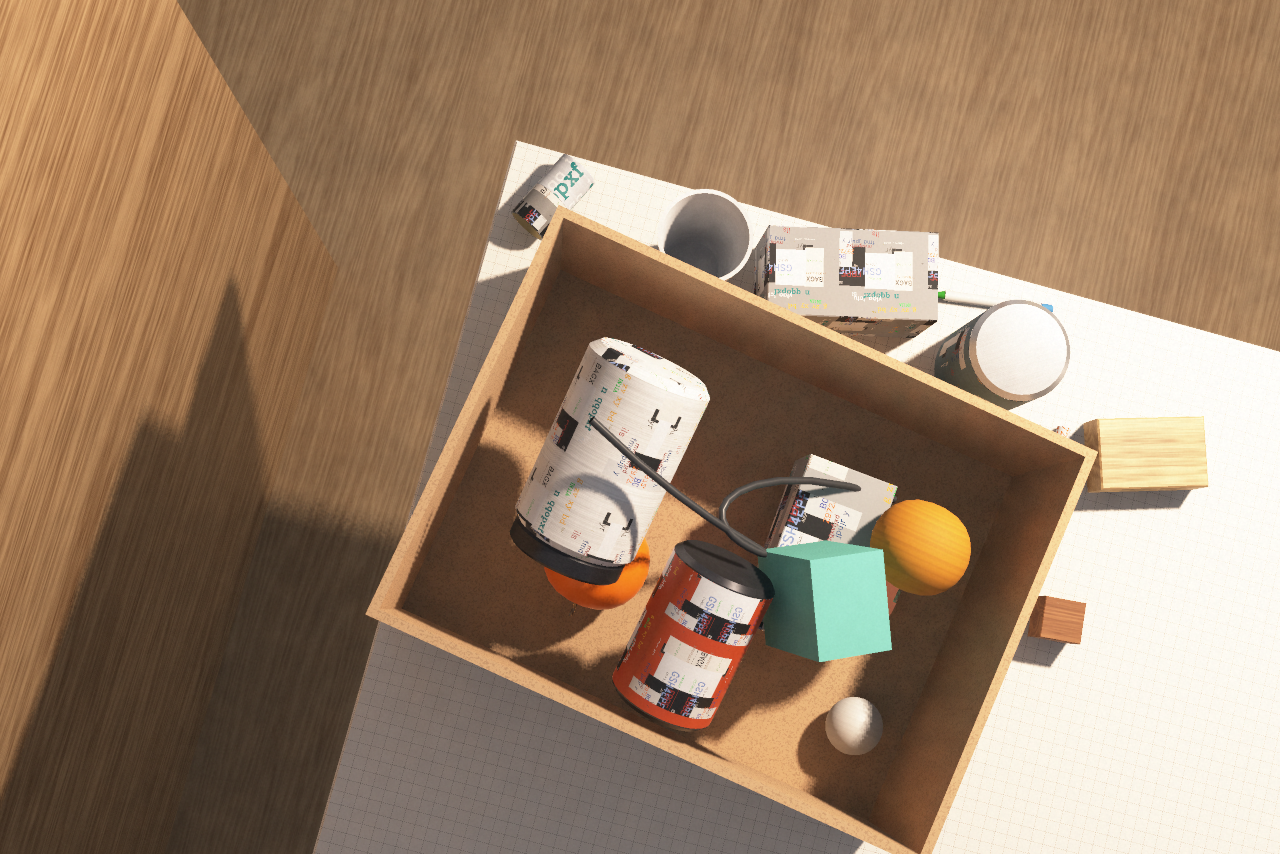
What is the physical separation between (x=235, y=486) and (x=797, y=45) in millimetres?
955

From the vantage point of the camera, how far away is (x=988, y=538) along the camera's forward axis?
1223 millimetres

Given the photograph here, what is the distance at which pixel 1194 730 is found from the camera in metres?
1.23

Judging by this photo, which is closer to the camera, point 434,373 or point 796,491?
point 796,491

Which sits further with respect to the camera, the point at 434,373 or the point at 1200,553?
the point at 434,373

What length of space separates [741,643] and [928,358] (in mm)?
322

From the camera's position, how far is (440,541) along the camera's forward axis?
3.947 ft

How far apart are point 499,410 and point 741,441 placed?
0.616 ft

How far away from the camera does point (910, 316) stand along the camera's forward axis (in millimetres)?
1169

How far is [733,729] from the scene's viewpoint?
3.940 ft

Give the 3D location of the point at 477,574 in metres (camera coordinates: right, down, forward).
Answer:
(-0.123, 0.112, 1.202)

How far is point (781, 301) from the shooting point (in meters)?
1.16

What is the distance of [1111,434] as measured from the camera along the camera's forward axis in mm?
1213

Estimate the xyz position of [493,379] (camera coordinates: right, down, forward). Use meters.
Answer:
(-0.101, -0.033, 1.094)

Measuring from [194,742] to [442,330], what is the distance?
23.89 inches

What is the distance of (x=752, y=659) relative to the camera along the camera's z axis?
120.8 cm

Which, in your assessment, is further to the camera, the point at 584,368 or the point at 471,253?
the point at 471,253

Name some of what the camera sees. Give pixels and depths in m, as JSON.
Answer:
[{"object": "box", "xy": [851, 278], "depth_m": 1.170}, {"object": "cube", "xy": [1057, 620], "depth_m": 1.197}]
